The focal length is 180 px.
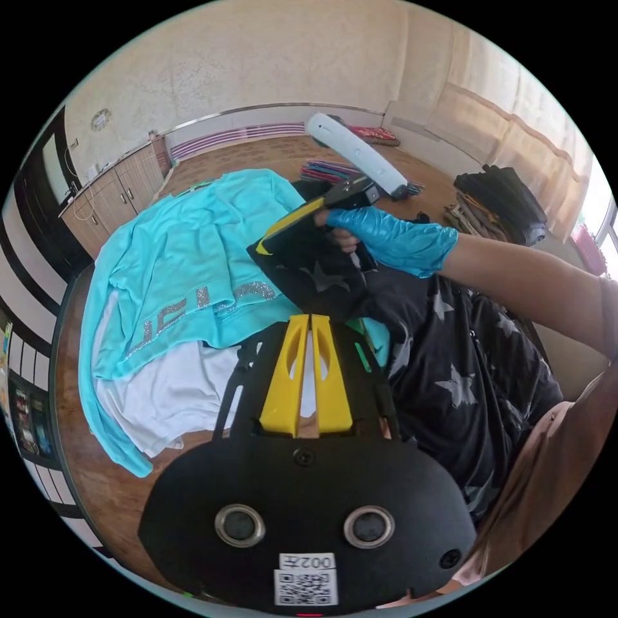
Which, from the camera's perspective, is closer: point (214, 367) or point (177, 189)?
point (214, 367)

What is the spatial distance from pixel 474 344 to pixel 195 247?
675 mm

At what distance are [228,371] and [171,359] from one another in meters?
0.085

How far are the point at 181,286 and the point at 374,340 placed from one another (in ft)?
1.129

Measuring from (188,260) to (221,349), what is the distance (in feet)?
0.708

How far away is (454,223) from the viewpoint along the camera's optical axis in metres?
0.563

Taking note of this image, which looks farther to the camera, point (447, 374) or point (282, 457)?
point (447, 374)

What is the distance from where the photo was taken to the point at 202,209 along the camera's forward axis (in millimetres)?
399

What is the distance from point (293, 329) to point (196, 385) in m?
0.218

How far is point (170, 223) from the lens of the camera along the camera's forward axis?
1.249ft

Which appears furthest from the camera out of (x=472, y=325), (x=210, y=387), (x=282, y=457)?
(x=472, y=325)

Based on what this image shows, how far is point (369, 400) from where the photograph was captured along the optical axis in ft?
0.223

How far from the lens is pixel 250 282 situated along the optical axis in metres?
0.280

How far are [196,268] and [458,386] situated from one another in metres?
0.525

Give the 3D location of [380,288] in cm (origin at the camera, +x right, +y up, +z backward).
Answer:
(12.2, 4.7, -30.9)

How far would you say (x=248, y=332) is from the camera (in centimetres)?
24.8

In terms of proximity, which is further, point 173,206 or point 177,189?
point 177,189

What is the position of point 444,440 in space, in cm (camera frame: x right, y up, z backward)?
(21.6, -20.5, -20.6)

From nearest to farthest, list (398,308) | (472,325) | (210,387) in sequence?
(210,387), (398,308), (472,325)

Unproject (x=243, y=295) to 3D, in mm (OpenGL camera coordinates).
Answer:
(-107, 30, -271)

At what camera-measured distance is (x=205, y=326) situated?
0.228 m

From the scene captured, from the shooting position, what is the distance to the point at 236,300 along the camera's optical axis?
267mm

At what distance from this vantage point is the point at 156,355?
0.201 metres
